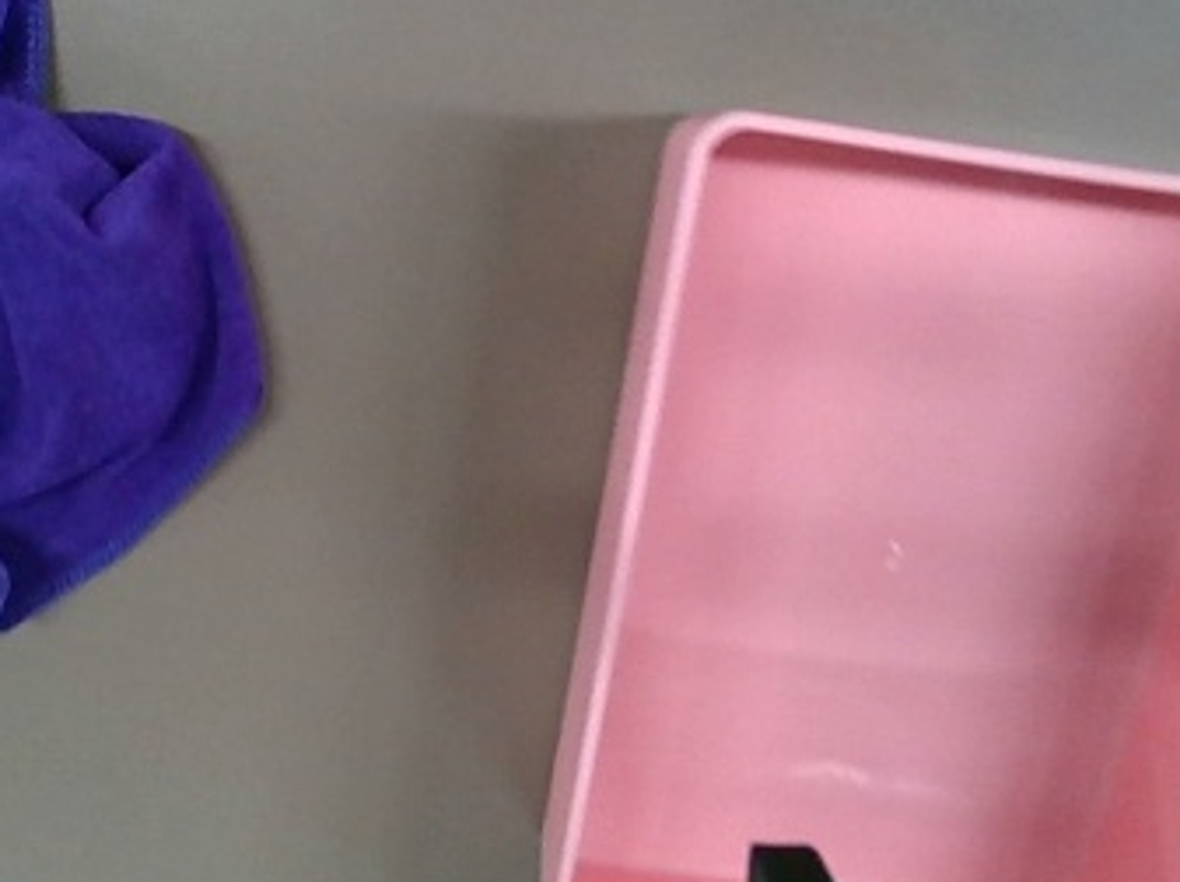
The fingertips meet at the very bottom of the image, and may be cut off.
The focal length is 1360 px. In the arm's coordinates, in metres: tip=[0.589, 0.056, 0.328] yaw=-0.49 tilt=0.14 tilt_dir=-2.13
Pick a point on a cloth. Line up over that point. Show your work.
Cloth: pixel (33, 309)
Spot straight below the gripper: (418, 308)
Error right in the picture ≈ -0.129 m
Error up in the picture ≈ 0.007 m
Picture right, in the arm's axes = (cos(yaw), sin(yaw)) = (cos(-0.49), sin(-0.49)) = (0.882, -0.471)
Picture up, in the arm's axes = (-sin(yaw), cos(yaw)) = (0.471, 0.882)
Move = error right * picture right + error up * picture up = -0.129 * (0.882, -0.471) + 0.007 * (0.471, 0.882) = (-0.110, 0.067) m
Target = tip + move = (0.589, 0.056) + (-0.110, 0.067) = (0.479, 0.123) m
Length of the move = sqrt((-0.110)^2 + 0.067^2) = 0.129 m
Lined up to begin with (within 0.02 m)? 0.129 >= 0.02, so no
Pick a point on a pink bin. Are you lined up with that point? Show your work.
Pink bin: pixel (1027, 484)
Spot straight below the gripper: (418, 308)
Error right in the picture ≈ 0.222 m
Error up in the picture ≈ -0.068 m
Picture right, in the arm's axes = (cos(yaw), sin(yaw)) = (cos(-0.49), sin(-0.49)) = (0.882, -0.471)
Picture up, in the arm's axes = (-sin(yaw), cos(yaw)) = (0.471, 0.882)
Move = error right * picture right + error up * picture up = 0.222 * (0.882, -0.471) + (-0.068) * (0.471, 0.882) = (0.164, -0.165) m
Target = tip + move = (0.589, 0.056) + (0.164, -0.165) = (0.753, -0.109) m
Length of the move = sqrt(0.164^2 + (-0.165)^2) = 0.233 m
Lined up (within 0.02 m)? 0.233 >= 0.02, so no
